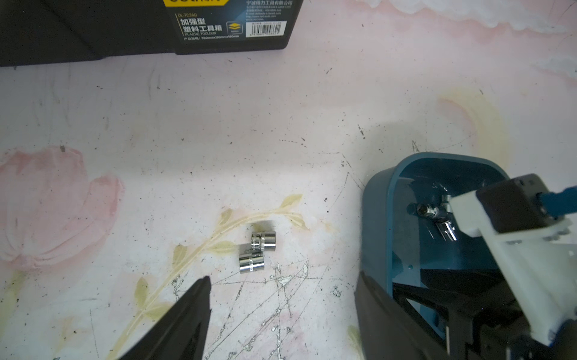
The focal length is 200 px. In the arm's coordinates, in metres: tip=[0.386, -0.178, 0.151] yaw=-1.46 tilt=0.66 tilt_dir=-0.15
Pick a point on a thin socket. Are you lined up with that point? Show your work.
Thin socket: at (263, 241)
Where the gripper would land, going straight down: (262, 247)
Error right in the image ≈ 0.001 m
Error up in the image ≈ 0.005 m
Image right, in the arm's axes = (cos(yaw), sin(yaw)) = (cos(-1.46), sin(-1.46)) = (0.111, -0.994)
Image up, in the arm's axes = (-sin(yaw), cos(yaw)) = (0.994, 0.111)
Move = error right × image right + error up × image up = 0.001 × (0.111, -0.994) + 0.005 × (0.994, 0.111) = (0.005, 0.000) m
Target = tip + move = (0.386, -0.178) + (0.005, 0.000) = (0.391, -0.178) m
Length of the move = √(0.005² + 0.000²) = 0.005 m
Lined up (within 0.02 m)? 0.005 < 0.02, so yes
